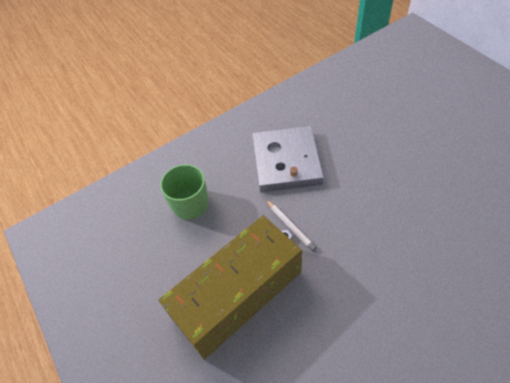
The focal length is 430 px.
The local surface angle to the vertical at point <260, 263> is 90 degrees.
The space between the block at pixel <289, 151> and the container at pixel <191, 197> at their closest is 85mm.
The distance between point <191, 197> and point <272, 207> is 131mm.
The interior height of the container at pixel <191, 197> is 60mm.
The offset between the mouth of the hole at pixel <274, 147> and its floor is 11mm.
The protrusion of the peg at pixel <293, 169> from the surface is 11mm.
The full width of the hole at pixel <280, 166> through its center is 18mm.
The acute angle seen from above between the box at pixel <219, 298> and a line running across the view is 42 degrees.
